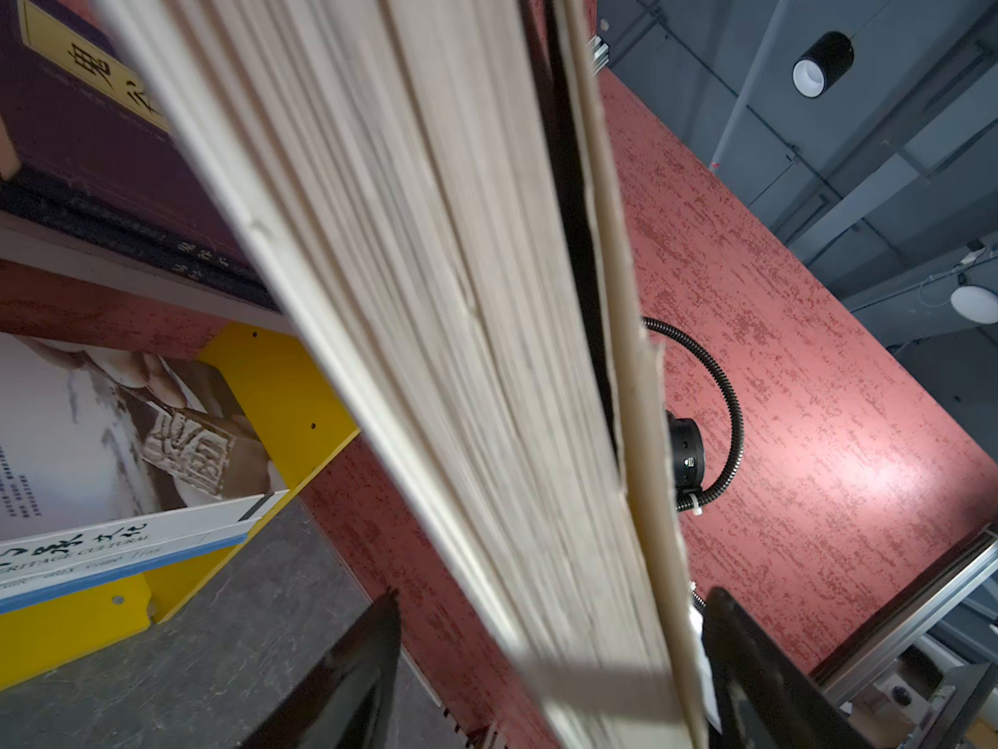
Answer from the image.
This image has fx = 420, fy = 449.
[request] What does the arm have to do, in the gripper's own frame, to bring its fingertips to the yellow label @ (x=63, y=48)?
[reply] left 22.9 centimeters, up 12.6 centimeters, forward 17.7 centimeters
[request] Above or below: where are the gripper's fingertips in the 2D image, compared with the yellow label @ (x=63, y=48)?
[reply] below
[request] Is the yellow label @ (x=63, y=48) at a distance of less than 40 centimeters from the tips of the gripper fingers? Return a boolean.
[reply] true
